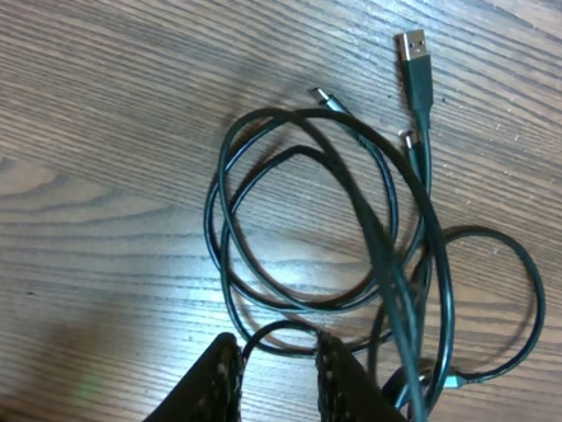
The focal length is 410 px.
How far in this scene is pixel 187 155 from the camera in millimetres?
228

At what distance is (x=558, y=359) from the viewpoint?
0.282 m

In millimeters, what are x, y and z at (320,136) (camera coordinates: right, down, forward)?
(21, -40, 223)

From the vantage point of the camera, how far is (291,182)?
234 millimetres

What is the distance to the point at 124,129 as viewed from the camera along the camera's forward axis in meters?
0.222

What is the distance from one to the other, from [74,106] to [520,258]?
273 millimetres

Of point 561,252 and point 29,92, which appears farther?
point 561,252

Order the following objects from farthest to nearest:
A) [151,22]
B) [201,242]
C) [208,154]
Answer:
[201,242], [208,154], [151,22]

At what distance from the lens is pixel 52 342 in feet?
0.904

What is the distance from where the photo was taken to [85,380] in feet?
0.945

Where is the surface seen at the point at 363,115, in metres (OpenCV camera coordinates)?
(0.044, -0.051, 0.220)

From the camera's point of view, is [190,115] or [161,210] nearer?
[190,115]

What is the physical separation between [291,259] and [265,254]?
0.016 metres

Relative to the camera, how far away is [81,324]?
0.885ft

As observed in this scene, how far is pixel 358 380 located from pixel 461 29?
0.643 feet

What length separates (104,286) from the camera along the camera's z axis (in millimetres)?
259

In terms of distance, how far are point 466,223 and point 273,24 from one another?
0.156 m

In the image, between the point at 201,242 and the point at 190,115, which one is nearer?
the point at 190,115

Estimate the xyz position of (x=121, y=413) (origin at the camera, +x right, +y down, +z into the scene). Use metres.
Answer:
(-0.117, 0.148, 0.300)

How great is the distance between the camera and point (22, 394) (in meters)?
0.292

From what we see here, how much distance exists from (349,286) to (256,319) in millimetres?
64

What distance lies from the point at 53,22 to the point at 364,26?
154 millimetres

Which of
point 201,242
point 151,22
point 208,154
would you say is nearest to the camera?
point 151,22
